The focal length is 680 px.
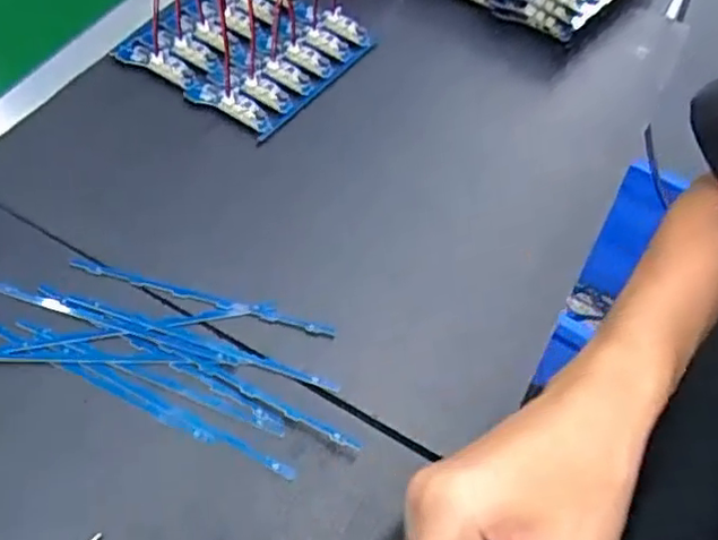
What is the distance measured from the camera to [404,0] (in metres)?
0.609

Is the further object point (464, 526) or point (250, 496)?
point (250, 496)

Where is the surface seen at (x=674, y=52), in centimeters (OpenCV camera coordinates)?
(25.8, -17.9, 66.2)

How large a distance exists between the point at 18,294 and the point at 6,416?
0.074 metres

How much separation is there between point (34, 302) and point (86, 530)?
0.140 meters

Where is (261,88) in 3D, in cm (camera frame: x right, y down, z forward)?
(-7.4, -12.7, 50.0)

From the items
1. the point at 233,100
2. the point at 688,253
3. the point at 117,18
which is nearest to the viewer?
the point at 688,253

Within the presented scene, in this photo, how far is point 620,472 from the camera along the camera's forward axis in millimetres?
273

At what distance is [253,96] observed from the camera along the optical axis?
0.495 m

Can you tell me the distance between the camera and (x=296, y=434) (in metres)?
0.346

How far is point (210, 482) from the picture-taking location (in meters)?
0.316

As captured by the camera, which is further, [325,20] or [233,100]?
[325,20]

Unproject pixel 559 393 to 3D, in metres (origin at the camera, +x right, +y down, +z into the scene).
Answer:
(0.082, 0.054, 0.306)

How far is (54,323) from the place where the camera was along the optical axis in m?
0.356

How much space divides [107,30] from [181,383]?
0.319m

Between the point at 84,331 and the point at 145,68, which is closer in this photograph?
the point at 84,331

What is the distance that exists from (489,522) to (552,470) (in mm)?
32

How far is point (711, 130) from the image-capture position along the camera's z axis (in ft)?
1.291

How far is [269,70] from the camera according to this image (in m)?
0.514

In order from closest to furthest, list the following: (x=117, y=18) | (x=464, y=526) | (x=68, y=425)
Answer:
(x=464, y=526), (x=68, y=425), (x=117, y=18)

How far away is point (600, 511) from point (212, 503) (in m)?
0.166

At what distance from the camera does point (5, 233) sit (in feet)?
1.301

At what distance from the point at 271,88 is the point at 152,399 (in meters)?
0.258
